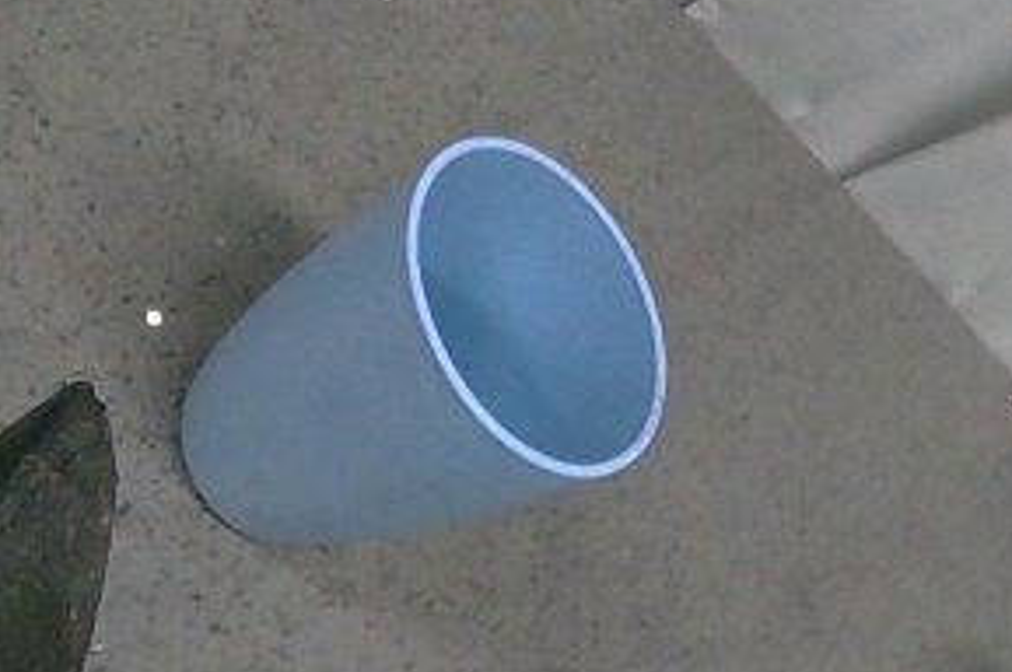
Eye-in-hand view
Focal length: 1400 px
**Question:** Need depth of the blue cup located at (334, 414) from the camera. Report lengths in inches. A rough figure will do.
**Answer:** 12 in, roughly.

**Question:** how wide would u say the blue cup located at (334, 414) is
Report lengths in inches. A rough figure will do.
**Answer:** Somewhere near 3 in.

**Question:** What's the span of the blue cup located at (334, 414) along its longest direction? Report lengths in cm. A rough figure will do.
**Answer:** Probably 12 cm.

